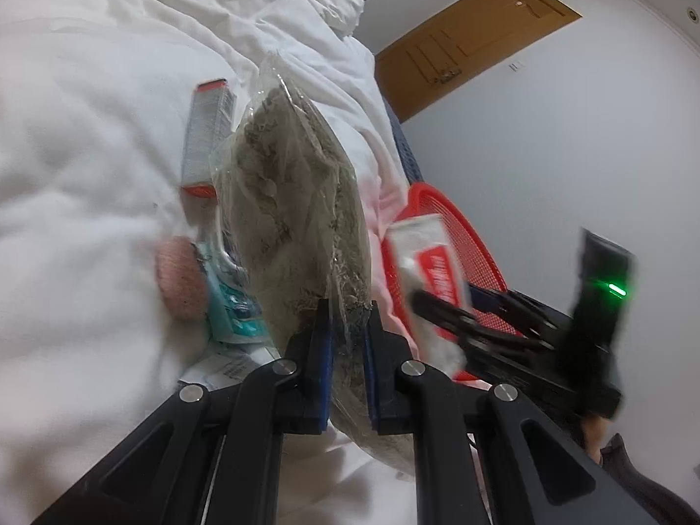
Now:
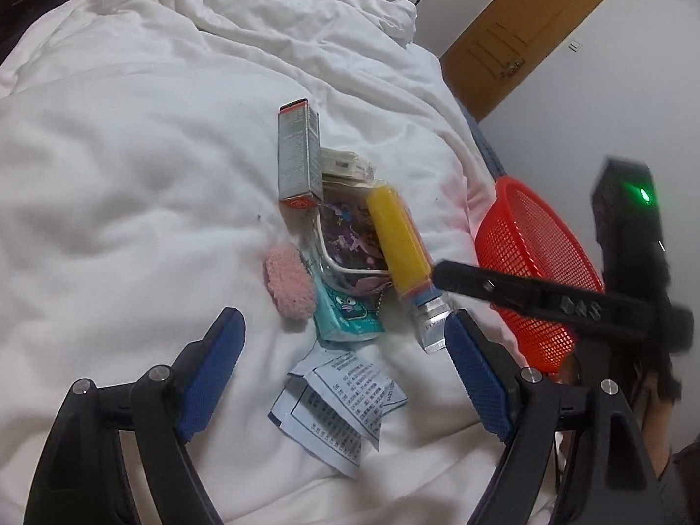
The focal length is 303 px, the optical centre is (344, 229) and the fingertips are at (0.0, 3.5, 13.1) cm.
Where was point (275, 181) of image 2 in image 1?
[179, 166]
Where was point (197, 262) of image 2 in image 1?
[87, 254]
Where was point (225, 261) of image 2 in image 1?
[116, 254]
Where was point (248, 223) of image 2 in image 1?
[144, 211]
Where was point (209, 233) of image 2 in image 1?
[102, 222]
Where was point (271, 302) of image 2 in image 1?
[162, 301]
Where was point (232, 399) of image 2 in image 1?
[122, 409]
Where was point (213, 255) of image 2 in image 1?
[104, 247]
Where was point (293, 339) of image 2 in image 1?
[184, 342]
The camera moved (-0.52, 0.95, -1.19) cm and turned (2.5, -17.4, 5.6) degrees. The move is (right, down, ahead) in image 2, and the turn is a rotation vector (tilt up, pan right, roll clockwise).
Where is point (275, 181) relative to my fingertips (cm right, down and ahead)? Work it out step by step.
In image 1: (179, 166)
Lens distortion: too large to triangulate
Estimated depth ≈ 22.7 cm
Right of the camera ≈ -5.4 cm
Down from the camera ≈ -3.7 cm
From the fingertips = (right, down, depth) - fingertips = (-5.4, -3.7, 22.7) - (0.0, 3.5, 13.1) = (-5.4, -7.2, 9.6) cm
Between the fingers? no
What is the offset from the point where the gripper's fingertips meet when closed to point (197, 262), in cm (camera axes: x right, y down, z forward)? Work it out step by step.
In image 1: (87, 254)
Lens distortion: too large to triangulate
Estimated depth ≈ 14.4 cm
Right of the camera ≈ -7.7 cm
Down from the camera ≈ 1.7 cm
From the fingertips = (right, down, depth) - fingertips = (-7.7, 1.7, 14.4) - (0.0, 3.5, 13.1) = (-7.7, -1.8, 1.3) cm
Between the fingers? no
